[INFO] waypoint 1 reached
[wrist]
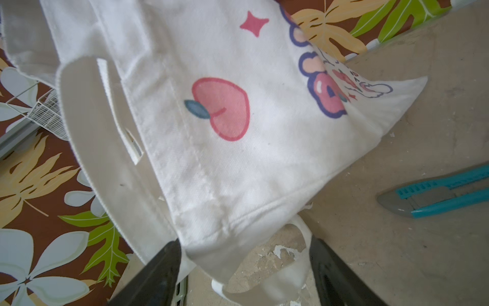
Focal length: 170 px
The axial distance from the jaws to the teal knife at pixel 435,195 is 3 inches.
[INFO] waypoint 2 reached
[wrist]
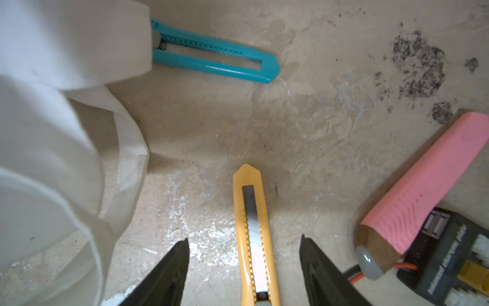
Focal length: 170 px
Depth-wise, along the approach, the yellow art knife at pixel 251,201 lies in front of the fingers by 2 inches.
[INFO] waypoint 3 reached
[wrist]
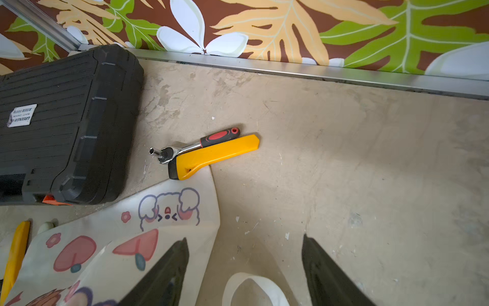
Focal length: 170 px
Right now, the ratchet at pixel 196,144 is 9 inches from the gripper tips.
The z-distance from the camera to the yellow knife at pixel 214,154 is 11 inches.
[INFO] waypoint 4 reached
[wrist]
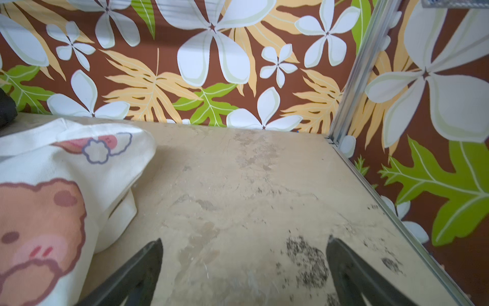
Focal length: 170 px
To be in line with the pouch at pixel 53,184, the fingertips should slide 6 inches left.
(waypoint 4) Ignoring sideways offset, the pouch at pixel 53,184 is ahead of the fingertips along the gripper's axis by 2 inches.
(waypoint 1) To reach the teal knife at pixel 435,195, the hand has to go right.
